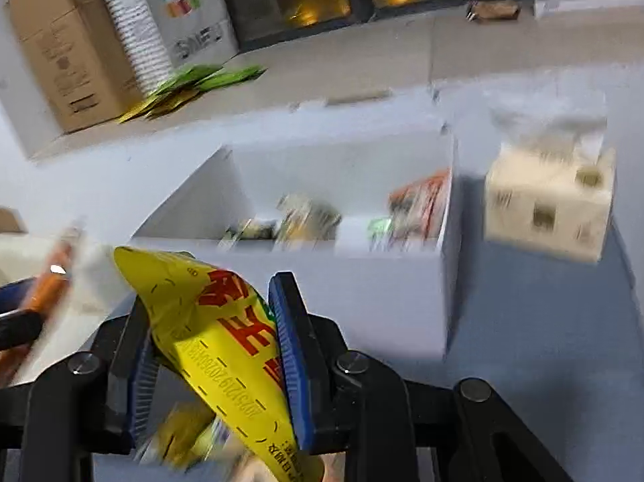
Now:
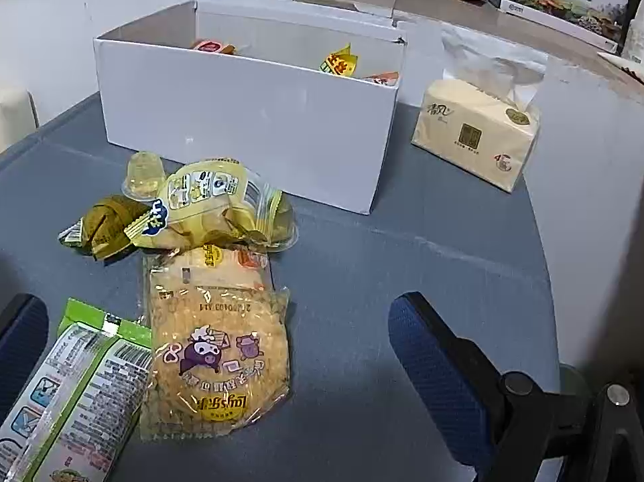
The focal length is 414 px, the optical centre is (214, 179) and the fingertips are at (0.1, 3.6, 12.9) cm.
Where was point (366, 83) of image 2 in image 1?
[412, 255]
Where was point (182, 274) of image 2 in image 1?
out of view
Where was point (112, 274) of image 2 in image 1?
[192, 480]
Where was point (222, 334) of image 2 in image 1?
out of view
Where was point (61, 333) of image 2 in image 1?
out of view
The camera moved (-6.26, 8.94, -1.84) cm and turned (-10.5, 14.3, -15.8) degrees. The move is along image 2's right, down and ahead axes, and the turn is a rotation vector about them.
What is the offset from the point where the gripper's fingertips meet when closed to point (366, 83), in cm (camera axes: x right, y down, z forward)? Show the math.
Same point in image 1: (412, 255)
Lens distortion: too large to triangulate
Depth ≈ 27.8 cm
Right of the camera ≈ 11.0 cm
Down from the camera ≈ -6.9 cm
Offset = (right, down, depth) - fingertips = (11.0, -6.9, 27.8) - (0.1, 3.6, 12.9) = (10.9, -10.5, 14.9) cm
Between the fingers? no
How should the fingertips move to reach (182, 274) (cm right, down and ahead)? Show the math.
Same point in image 1: out of view, so can't triangulate
Depth ≈ 26.6 cm
Right of the camera ≈ -2.1 cm
Down from the camera ≈ 6.3 cm
Offset = (right, down, depth) - fingertips = (-2.1, 6.3, 26.6) - (0.1, 3.6, 12.9) = (-2.2, 2.7, 13.7) cm
Between the fingers? no
